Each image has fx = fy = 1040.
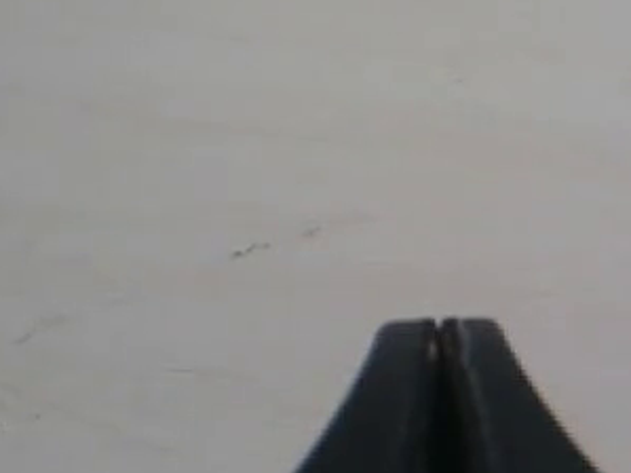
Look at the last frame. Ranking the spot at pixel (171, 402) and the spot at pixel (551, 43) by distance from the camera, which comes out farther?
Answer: the spot at pixel (551, 43)
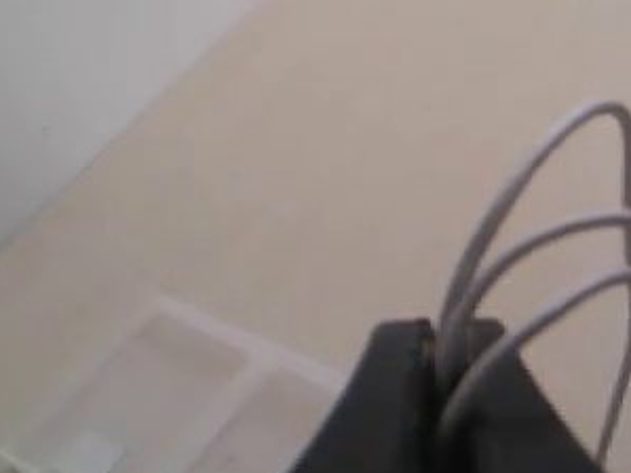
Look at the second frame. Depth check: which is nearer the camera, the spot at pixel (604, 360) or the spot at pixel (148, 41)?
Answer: the spot at pixel (604, 360)
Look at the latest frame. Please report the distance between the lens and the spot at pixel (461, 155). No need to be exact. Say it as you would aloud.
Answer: sixty-two centimetres
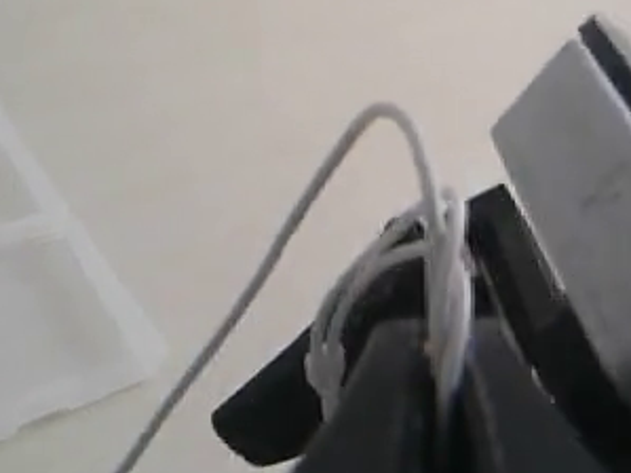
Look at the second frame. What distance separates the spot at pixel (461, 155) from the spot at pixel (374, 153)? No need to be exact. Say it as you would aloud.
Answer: six centimetres
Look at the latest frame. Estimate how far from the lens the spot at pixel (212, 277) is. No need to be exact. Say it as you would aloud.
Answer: fifty-four centimetres
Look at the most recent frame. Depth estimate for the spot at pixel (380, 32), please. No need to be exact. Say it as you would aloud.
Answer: seventy-five centimetres
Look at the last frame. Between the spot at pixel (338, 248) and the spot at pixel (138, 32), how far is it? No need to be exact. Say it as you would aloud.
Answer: twenty centimetres
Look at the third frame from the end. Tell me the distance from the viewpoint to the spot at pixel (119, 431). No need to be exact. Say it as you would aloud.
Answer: thirty-three centimetres
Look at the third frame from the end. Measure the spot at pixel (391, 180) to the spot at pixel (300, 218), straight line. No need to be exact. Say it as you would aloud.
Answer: five centimetres
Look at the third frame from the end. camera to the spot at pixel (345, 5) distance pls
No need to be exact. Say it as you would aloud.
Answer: fifty-four centimetres
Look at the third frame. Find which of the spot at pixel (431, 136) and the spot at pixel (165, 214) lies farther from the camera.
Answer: the spot at pixel (431, 136)
